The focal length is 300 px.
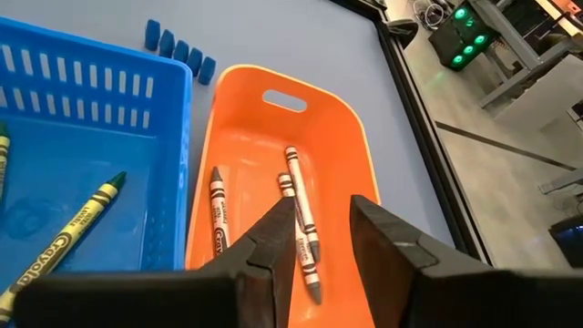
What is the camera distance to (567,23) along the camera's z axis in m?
2.362

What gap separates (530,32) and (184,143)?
3.439 m

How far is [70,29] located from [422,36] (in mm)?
3693

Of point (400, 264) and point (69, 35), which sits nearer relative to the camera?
point (400, 264)

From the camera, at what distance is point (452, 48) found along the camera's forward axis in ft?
10.031

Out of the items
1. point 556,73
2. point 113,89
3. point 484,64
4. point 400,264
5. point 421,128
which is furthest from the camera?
point 484,64

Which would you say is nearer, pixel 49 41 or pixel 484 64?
pixel 49 41

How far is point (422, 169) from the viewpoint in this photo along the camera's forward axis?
1.059ft

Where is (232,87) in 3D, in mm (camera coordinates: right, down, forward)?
(-38, -49, 190)

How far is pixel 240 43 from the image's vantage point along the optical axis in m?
0.297

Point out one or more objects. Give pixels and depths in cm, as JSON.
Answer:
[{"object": "orange tray", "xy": [272, 145], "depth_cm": 23.8}]

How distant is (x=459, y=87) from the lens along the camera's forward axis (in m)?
2.909

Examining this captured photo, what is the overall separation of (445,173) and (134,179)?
0.955 feet

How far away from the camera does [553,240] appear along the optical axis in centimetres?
206.8

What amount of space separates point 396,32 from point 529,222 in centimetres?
230.4

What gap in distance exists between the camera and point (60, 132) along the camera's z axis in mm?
172

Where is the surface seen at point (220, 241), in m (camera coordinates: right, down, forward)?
(-0.041, 0.046, 0.174)

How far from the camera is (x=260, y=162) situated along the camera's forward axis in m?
0.225
